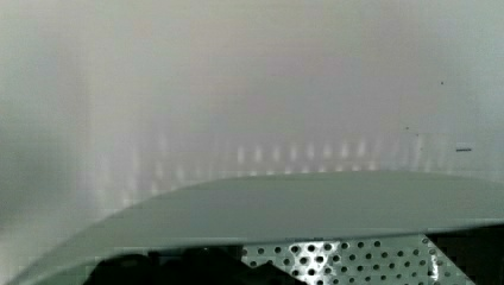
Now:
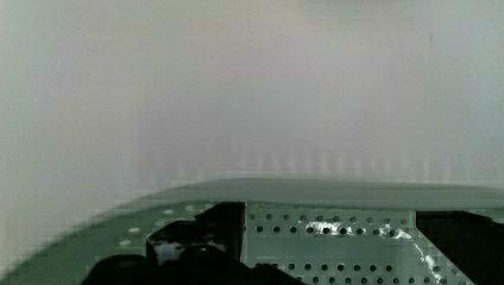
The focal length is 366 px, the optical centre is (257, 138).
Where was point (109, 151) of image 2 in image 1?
out of view
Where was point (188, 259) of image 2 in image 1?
on the gripper
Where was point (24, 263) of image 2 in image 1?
out of view
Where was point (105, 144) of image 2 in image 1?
out of view
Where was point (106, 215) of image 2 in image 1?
out of view
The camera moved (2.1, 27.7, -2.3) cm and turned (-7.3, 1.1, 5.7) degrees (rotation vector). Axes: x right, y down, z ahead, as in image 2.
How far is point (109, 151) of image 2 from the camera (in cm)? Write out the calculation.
Match in image 1: out of view, so can't triangulate
Estimated depth: about 19.6 cm
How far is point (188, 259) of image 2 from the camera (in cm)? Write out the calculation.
Match in image 1: it moves with the camera, so can't triangulate
Estimated depth: about 9.9 cm
